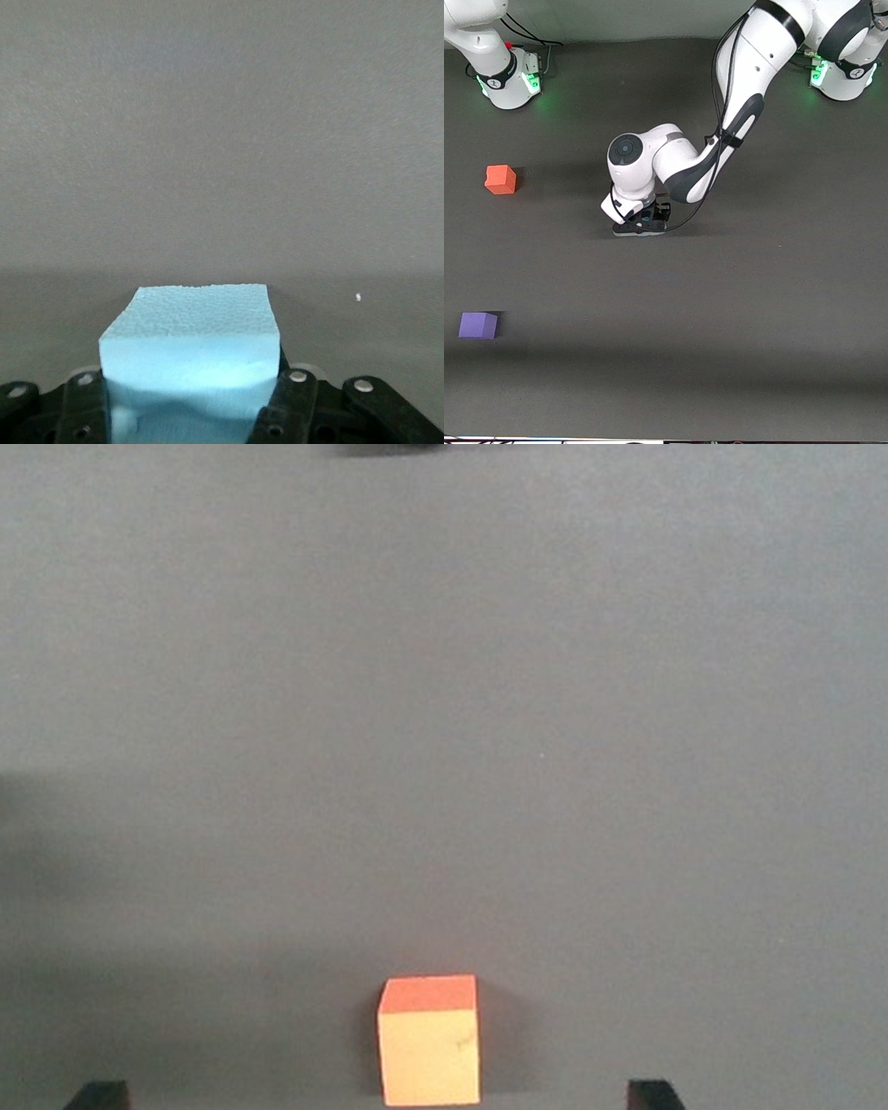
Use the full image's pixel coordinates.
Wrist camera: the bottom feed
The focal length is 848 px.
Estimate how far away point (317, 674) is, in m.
0.555
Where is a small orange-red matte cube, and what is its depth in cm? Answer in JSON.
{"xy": [433, 1041], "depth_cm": 53.0}
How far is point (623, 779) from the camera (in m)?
0.554
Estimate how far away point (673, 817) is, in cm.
55.6
